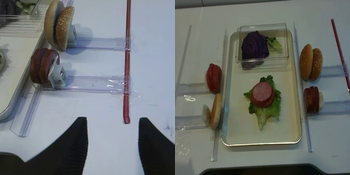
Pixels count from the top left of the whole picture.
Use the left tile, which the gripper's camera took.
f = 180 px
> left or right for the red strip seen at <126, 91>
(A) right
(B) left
A
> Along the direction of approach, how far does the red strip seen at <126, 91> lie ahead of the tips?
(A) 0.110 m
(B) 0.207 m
B
